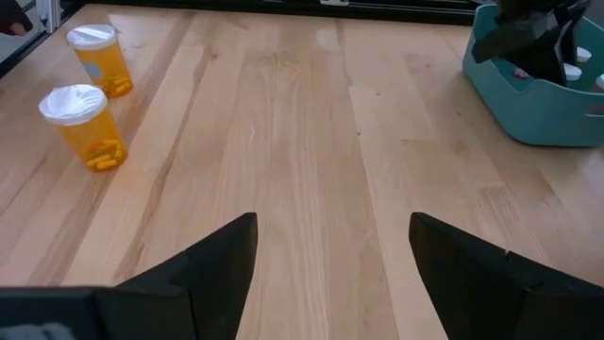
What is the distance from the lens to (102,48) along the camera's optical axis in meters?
0.31

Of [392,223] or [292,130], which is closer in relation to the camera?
[392,223]

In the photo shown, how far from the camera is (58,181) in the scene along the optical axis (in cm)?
27.0

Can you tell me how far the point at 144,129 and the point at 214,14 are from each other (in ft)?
0.97

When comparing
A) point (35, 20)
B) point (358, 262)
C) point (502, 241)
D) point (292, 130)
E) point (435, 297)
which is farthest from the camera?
point (35, 20)

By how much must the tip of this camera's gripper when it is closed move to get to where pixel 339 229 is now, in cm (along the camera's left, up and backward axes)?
(-1.9, -3.1, -14.7)

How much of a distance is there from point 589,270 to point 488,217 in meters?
0.08

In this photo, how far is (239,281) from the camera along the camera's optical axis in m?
0.09

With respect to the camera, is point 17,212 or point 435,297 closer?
point 435,297

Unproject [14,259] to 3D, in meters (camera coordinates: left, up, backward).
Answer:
(0.212, -0.064, -0.222)

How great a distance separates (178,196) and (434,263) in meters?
0.23

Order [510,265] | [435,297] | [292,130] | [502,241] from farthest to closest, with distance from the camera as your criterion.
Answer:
[292,130], [502,241], [435,297], [510,265]

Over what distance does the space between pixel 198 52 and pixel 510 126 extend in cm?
40.7

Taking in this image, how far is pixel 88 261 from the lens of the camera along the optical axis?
8.84 inches

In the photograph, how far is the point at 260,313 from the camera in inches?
8.24

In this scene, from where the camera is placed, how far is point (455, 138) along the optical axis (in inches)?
13.52

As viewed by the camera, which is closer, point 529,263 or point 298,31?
point 529,263

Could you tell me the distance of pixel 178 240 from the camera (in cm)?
24.1

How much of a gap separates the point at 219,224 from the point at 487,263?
0.22 metres

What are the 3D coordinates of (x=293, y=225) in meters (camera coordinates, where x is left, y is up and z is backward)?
(0.008, -0.045, -0.257)

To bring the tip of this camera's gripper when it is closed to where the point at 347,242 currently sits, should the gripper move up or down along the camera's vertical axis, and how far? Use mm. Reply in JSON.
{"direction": "down", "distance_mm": 39}

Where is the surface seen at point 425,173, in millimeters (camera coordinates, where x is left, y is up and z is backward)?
(-121, -2, -305)

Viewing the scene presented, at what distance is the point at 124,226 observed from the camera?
0.805 feet

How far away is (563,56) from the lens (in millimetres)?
338

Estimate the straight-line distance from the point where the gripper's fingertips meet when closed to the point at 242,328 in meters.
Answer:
0.14

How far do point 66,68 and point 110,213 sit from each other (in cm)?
25.5

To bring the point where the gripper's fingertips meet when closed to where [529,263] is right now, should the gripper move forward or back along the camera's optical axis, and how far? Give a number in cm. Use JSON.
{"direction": "back", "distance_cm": 4.2}
